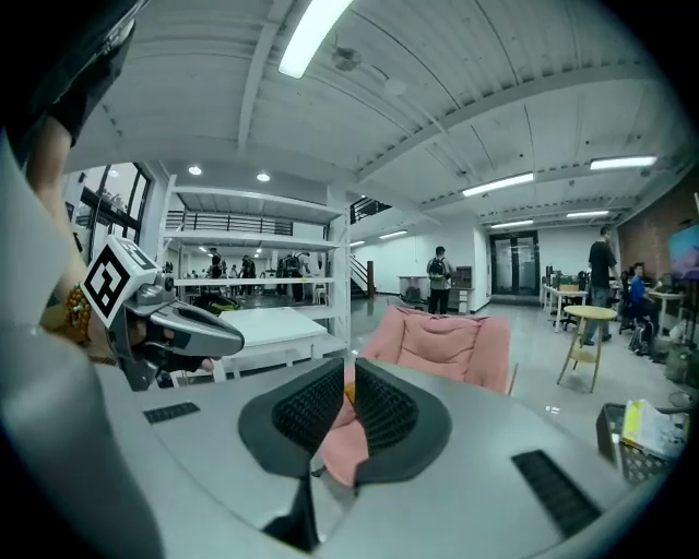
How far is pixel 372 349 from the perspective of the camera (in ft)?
2.63

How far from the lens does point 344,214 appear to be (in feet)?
6.92

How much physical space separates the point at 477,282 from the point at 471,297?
0.50 m

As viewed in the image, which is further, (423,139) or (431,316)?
(423,139)

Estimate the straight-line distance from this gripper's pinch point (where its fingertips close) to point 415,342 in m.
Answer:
0.82

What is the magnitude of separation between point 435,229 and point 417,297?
223.7cm

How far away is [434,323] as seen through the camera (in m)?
0.77

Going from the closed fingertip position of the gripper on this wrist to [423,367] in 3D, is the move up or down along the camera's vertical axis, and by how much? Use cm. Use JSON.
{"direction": "down", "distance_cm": 39.4}

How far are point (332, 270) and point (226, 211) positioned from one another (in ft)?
5.53

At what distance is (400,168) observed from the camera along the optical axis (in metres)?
2.58

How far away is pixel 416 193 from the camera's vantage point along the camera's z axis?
3.46m

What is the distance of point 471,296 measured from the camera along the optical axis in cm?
399.9

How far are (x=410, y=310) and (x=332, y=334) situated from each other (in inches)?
70.34

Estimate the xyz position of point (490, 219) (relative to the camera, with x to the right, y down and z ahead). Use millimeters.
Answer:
(4327, -1746, 3959)

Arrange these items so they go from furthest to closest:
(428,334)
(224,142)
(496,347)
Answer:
(224,142) → (428,334) → (496,347)

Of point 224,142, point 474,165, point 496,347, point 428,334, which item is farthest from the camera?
point 474,165

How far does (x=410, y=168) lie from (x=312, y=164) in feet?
5.55

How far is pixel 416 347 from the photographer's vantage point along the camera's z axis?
782mm

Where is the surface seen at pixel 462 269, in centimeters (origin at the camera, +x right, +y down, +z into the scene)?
(324.7, -23.8, 416.2)

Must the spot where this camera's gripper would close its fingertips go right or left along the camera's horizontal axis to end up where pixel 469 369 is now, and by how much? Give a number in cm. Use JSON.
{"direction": "right", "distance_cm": 52.5}

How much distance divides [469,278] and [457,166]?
119.45 inches

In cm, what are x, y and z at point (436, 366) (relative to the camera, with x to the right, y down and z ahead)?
(42.9, 43.3, 69.5)

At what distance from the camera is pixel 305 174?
233.1cm

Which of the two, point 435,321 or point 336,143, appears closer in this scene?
point 435,321

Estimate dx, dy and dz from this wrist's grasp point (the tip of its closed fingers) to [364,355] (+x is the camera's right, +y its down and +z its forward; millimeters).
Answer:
(88, 340, 681)

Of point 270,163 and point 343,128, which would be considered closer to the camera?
point 343,128

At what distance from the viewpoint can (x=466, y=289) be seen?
391.3 centimetres
